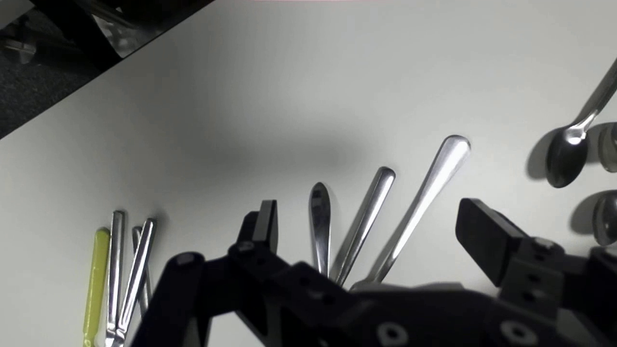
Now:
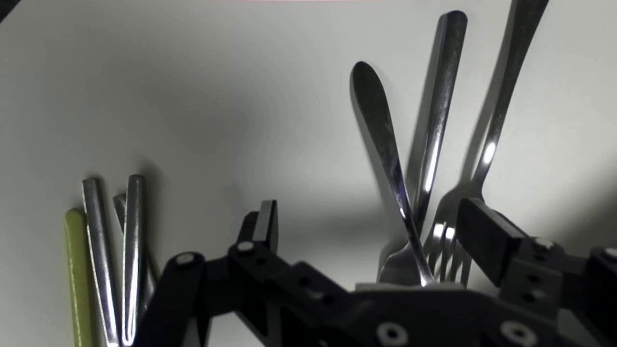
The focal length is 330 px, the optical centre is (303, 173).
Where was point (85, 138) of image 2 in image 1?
[121, 184]
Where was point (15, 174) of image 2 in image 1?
[67, 196]
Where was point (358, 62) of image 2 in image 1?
[317, 183]
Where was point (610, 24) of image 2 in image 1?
[487, 203]
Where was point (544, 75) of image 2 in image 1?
[437, 223]
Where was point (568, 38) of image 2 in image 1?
[457, 204]
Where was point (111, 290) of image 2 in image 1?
[118, 289]
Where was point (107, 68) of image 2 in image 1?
[147, 142]
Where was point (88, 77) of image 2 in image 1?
[132, 144]
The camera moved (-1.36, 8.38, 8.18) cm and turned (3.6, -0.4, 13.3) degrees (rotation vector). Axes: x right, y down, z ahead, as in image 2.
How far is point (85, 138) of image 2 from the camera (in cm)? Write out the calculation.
Match in image 1: (121, 184)
Lens distortion: small
Corrected for the turn = (121, 184) rotated by (-3.6, 0.4, -13.3) degrees = (132, 246)
Disparity in y = 246 − 138 = 108 px
Pixels from centre = 246 − 173 = 73 px
Depth = (focal length × move down − pixels from centre × move ahead) ÷ disparity = (330 × 8.38 − 73 × 8.18) ÷ 108 = (2765.4 − 597.14) ÷ 108 = 2168.26 ÷ 108 = 20.1 cm
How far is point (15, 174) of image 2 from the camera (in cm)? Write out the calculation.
Match in image 1: (67, 196)
Lens distortion: small
Corrected for the turn = (67, 196) rotated by (-3.6, 0.4, -13.3) degrees = (82, 271)
Disparity in y = 271 − 174 = 97 px
Pixels from centre = 271 − 173 = 98 px
Depth = (focal length × move down − pixels from centre × move ahead) ÷ disparity = (330 × 8.38 − 98 × 8.18) ÷ 97 = (2765.4 − 801.64) ÷ 97 = 1963.76 ÷ 97 = 20.2 cm
